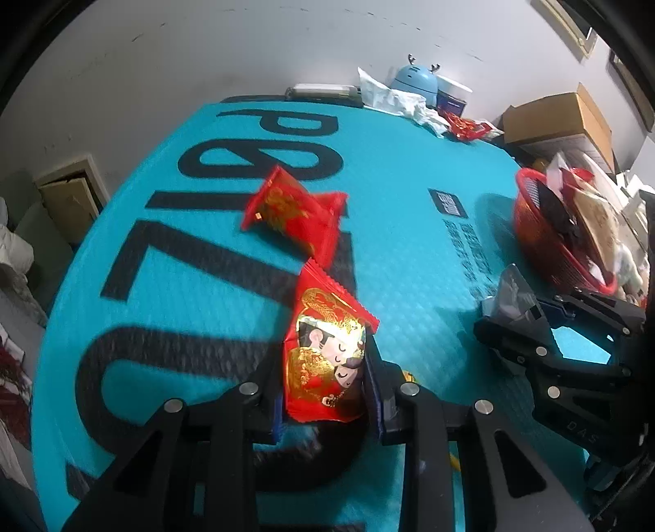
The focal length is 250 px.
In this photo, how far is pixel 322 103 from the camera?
34.6 centimetres

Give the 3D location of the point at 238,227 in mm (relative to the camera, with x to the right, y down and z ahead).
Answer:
(-63, -36, 170)

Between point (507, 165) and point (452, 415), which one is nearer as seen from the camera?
point (452, 415)

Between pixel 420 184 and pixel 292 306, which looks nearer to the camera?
pixel 292 306

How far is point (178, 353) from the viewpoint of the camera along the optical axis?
0.115m

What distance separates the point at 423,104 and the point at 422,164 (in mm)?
171

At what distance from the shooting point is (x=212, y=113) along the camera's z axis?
29.0cm

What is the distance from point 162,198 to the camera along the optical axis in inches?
6.95

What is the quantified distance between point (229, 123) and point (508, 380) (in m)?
0.397

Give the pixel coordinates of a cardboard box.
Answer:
(557, 119)

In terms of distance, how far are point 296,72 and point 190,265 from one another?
0.435 m

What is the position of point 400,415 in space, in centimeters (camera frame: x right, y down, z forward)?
(2.4, 4.5, 7.0)

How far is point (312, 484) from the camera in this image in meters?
0.090

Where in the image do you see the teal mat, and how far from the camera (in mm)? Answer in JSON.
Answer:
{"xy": [409, 172], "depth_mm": 247}

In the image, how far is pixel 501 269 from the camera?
0.187 metres

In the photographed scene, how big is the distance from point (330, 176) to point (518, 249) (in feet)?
0.688

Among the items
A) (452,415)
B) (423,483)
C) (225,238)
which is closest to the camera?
(423,483)

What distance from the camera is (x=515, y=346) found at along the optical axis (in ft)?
0.345

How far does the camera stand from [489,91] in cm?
35.3
